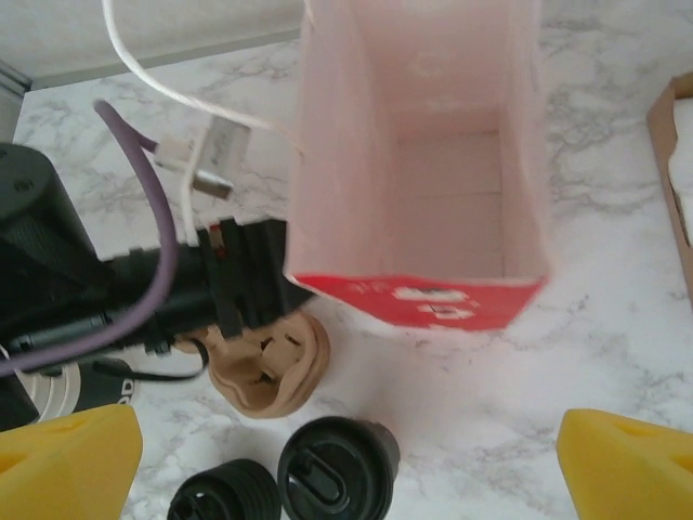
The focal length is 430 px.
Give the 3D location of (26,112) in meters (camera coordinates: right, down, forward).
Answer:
(-0.539, -0.255, 0.712)

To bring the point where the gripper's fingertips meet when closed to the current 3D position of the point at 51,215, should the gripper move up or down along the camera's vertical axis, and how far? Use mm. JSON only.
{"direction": "up", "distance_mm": 56}

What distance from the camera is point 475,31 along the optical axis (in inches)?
12.17

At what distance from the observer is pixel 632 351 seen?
36.6cm

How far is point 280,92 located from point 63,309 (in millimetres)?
427

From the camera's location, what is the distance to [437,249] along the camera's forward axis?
434 mm

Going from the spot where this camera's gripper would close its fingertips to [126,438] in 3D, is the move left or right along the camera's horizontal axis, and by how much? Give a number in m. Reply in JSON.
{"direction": "left", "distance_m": 0.047}

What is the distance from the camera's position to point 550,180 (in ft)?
1.383

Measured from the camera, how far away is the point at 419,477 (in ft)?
1.297

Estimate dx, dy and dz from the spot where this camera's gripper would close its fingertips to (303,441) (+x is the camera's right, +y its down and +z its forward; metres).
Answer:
(-0.032, 0.096, 0.222)

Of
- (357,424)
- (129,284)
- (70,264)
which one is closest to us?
(70,264)

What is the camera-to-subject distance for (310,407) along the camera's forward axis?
0.443 metres

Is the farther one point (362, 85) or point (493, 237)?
point (493, 237)

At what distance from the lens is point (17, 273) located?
0.177 meters

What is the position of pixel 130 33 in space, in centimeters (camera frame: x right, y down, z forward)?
(-31.4, -33.5, 61.4)

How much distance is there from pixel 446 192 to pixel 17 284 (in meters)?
0.373

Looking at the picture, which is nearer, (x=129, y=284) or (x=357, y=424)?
(x=129, y=284)

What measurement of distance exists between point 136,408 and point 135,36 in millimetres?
524

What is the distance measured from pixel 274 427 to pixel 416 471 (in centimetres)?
15.3

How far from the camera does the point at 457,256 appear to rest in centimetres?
42.7

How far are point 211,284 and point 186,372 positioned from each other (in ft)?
1.024

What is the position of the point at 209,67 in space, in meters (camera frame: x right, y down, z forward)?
(-0.194, -0.278, 0.602)

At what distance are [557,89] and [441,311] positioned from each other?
30.3cm

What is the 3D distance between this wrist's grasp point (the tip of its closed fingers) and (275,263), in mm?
163

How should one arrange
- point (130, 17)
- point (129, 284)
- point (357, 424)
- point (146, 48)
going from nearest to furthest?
point (129, 284), point (357, 424), point (130, 17), point (146, 48)

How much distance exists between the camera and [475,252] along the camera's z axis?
0.424m

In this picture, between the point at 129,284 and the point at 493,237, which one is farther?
the point at 493,237
